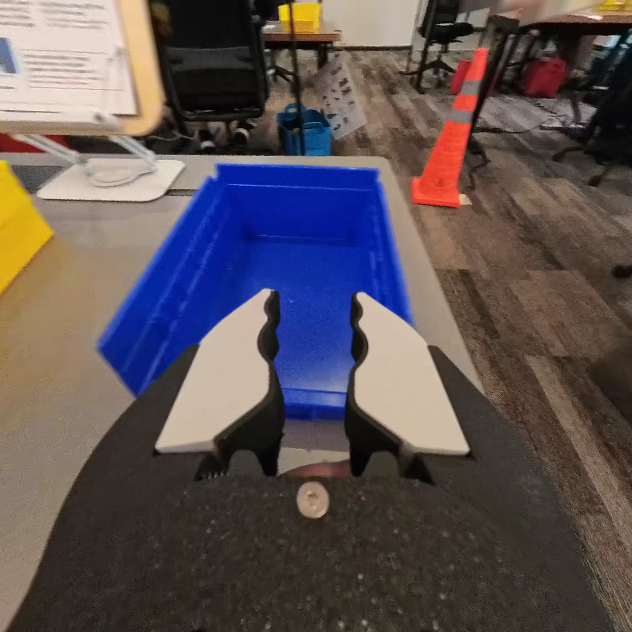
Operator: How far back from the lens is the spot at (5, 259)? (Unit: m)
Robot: about 0.340 m
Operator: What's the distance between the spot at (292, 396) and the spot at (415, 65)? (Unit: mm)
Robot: about 5793 mm
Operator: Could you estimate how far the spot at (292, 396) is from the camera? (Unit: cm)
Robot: about 20.8 cm
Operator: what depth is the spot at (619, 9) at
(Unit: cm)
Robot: about 171.3 cm
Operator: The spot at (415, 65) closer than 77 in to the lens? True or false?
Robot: false
